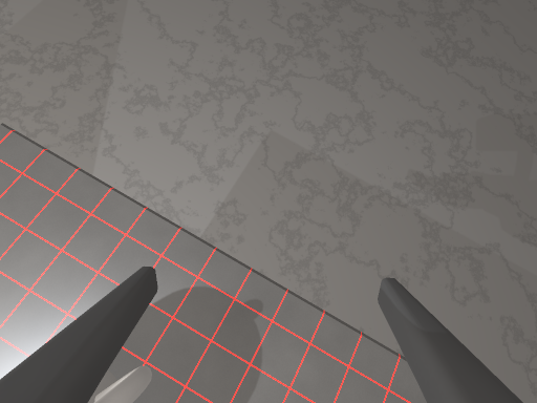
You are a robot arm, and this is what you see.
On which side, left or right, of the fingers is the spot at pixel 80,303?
My answer: left.

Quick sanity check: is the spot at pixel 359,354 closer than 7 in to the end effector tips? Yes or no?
Yes.

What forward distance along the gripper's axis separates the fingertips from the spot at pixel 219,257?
Roughly 8.9 cm ahead of the tips.

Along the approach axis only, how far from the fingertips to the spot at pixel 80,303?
6.0 cm more.

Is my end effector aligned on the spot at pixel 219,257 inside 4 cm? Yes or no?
No.

